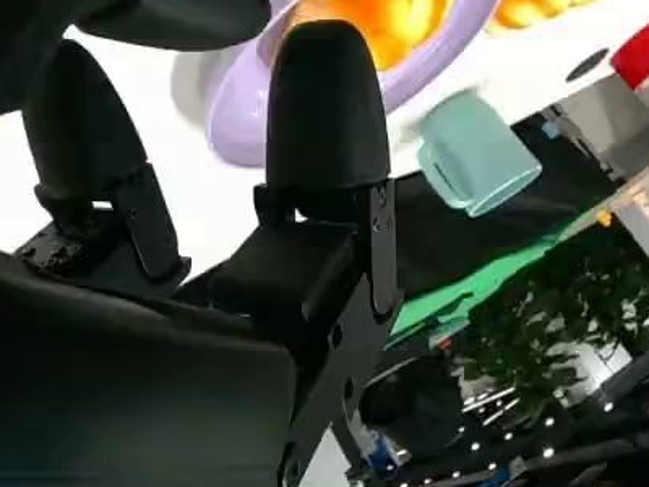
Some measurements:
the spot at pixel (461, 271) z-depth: 105.0 centimetres
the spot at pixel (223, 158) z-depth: 34.5 centimetres
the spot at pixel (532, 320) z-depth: 412.1 centimetres
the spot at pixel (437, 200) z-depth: 107.4 centimetres
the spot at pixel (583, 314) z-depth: 402.3 centimetres
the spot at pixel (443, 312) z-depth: 124.4 centimetres
